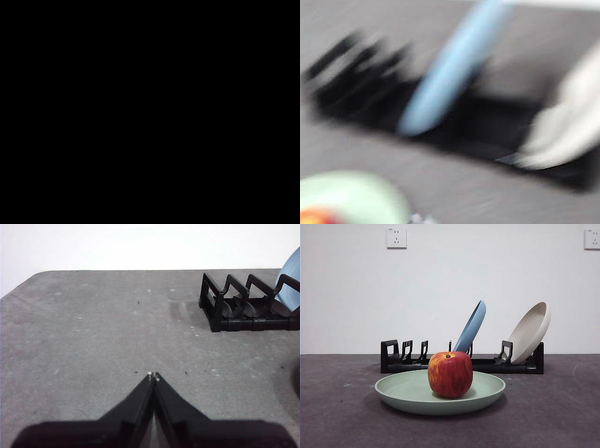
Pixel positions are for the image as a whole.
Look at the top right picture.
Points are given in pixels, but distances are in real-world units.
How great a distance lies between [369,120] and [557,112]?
0.808ft

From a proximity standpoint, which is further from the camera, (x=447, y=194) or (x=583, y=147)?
(x=447, y=194)

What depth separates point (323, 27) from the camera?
0.831 meters

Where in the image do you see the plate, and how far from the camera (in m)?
[362, 198], 0.479 m

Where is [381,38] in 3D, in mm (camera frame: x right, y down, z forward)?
(-125, -134, 777)

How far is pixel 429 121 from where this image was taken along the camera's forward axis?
0.485 meters

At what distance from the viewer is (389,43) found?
76.2cm

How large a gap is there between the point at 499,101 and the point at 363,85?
0.612 ft

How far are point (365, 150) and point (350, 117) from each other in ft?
0.187

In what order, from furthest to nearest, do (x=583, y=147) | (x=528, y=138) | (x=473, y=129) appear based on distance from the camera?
(x=473, y=129), (x=528, y=138), (x=583, y=147)

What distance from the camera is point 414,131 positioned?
19.75 inches

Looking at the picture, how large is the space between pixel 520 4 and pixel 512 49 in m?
0.151

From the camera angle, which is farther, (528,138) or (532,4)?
(532,4)

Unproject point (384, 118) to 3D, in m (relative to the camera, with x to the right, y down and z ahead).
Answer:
(-0.092, 0.008, 0.589)

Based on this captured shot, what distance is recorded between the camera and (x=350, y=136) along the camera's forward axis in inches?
22.95

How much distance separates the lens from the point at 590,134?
15.43 inches

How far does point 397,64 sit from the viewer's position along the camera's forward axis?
1.996ft

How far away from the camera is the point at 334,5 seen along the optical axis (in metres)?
0.897
